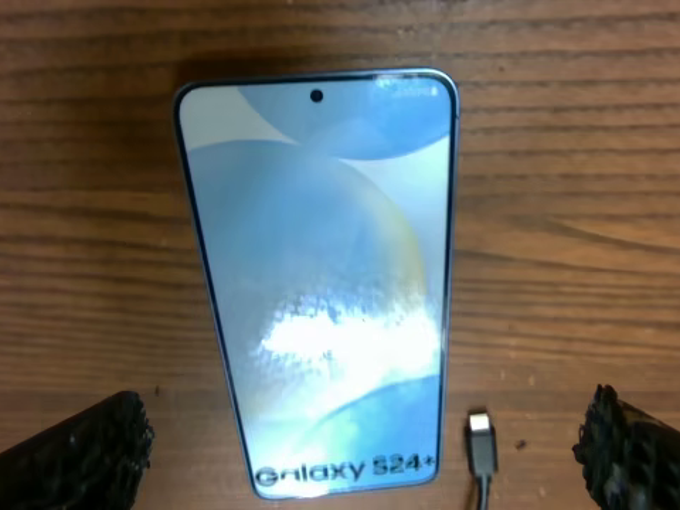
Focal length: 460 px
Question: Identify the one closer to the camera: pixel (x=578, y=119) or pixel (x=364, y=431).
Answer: pixel (x=578, y=119)

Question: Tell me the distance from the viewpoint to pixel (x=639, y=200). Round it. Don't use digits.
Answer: fourteen centimetres

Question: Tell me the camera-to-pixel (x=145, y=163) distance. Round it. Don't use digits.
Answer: thirteen centimetres

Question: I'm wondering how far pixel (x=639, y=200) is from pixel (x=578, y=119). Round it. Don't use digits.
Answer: four centimetres

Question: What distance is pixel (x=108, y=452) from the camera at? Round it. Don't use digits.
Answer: nine centimetres

